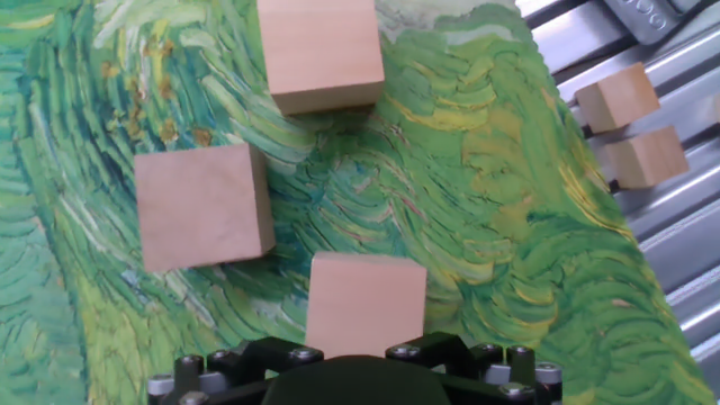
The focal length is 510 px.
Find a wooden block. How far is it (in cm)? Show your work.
Location: (321, 37)
Endpoints: (265, 58), (379, 44)
Size in pixels = sqrt((379 - 265)^2 + (58 - 44)^2) = 115 px
Real size: about 5.9 cm
Depth = focal length * real size / size in pixels = 510 * 5.9 / 115 = 26.2 cm
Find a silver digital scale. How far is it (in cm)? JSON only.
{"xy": [650, 17], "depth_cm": 32.1}
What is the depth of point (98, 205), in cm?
31.1
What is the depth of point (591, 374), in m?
0.33
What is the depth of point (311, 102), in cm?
29.2
